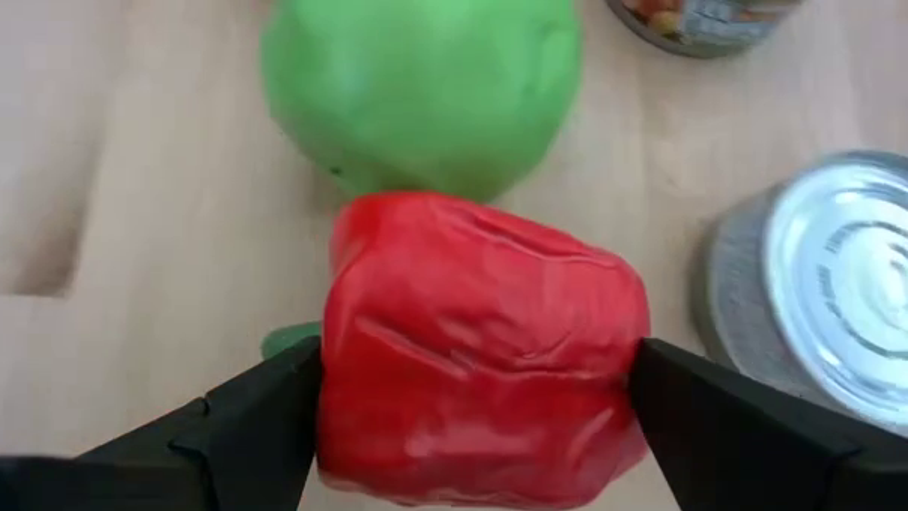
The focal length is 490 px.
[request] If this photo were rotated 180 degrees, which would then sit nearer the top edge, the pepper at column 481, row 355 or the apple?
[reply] the pepper
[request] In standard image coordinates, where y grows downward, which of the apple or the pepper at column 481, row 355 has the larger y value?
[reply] the pepper
